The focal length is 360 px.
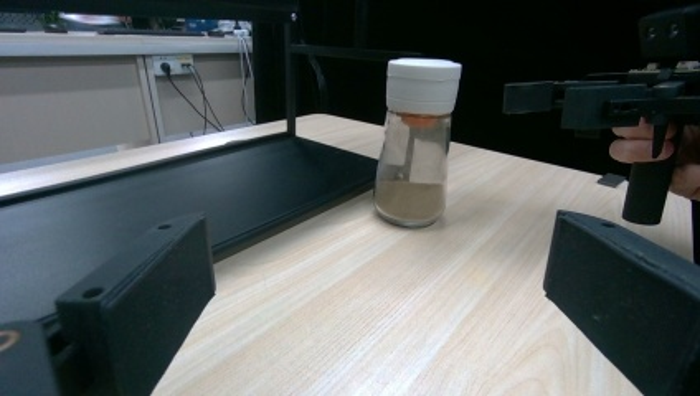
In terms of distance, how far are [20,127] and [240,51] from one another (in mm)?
920

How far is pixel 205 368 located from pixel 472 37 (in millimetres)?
1143

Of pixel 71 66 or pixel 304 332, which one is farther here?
pixel 71 66

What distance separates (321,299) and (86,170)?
0.364 metres

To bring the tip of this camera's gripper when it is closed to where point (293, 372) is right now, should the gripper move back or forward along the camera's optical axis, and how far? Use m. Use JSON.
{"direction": "forward", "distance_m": 0.070}

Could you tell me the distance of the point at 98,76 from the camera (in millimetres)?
1356

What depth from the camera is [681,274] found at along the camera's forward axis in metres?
0.064

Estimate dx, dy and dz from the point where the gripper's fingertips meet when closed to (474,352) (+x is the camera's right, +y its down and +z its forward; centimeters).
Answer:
(6.0, 8.0, 8.7)

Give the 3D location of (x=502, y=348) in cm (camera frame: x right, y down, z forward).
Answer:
(8.8, 8.7, 20.3)

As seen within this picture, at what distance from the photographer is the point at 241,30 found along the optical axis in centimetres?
183.9

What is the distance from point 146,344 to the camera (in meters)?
0.066

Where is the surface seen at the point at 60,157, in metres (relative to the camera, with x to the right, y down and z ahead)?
(-1.084, -0.150, 1.337)

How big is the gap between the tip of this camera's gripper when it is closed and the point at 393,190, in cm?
20.0

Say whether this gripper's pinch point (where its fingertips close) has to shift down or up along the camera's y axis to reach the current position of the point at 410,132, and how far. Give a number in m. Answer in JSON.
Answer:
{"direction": "up", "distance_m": 0.058}

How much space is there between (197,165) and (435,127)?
0.949 ft

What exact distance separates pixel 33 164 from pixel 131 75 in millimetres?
481

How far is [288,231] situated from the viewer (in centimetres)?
31.1

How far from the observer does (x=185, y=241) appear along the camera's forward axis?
0.265 feet

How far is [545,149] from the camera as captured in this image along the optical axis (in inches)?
39.93

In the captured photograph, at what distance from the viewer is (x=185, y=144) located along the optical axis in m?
0.534

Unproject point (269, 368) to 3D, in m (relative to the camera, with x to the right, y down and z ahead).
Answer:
(-0.040, 0.088, 0.183)

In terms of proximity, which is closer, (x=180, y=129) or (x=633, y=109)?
(x=633, y=109)

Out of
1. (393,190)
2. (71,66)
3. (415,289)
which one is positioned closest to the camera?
(415,289)

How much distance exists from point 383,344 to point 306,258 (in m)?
0.097

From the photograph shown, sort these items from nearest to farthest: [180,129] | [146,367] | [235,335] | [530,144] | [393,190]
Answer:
[146,367], [235,335], [393,190], [530,144], [180,129]

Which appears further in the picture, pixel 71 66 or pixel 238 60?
pixel 238 60

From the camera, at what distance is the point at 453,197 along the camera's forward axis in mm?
399
